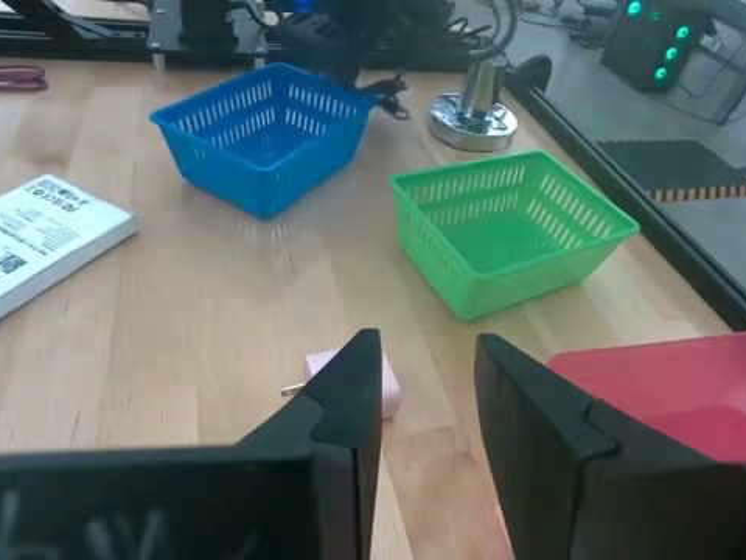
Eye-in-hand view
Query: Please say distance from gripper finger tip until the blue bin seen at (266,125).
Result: approx 42.5 cm
